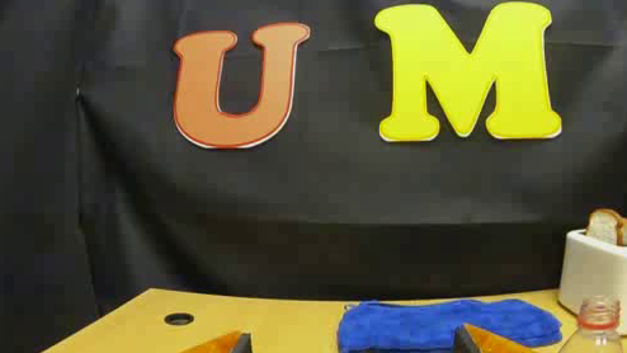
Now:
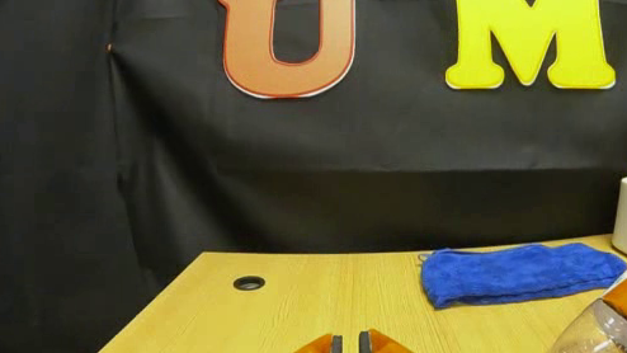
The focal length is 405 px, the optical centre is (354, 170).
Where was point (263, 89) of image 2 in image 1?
[207, 139]
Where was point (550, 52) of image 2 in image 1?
[489, 101]
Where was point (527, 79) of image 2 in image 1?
[464, 130]
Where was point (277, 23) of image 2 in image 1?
[223, 74]
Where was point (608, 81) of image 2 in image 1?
[553, 130]
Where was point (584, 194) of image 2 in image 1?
[529, 249]
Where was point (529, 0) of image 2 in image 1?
[468, 46]
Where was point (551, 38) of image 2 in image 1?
[490, 86]
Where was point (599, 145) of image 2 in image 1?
[544, 197]
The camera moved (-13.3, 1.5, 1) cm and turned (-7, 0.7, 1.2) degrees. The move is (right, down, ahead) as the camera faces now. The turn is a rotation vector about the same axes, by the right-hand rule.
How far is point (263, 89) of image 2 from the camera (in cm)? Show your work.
Same point in image 1: (207, 139)
Lens distortion: too large to triangulate
Depth ≈ 75.7 cm
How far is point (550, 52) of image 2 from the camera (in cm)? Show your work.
Same point in image 1: (489, 101)
Lens distortion: too large to triangulate
Depth ≈ 67.5 cm
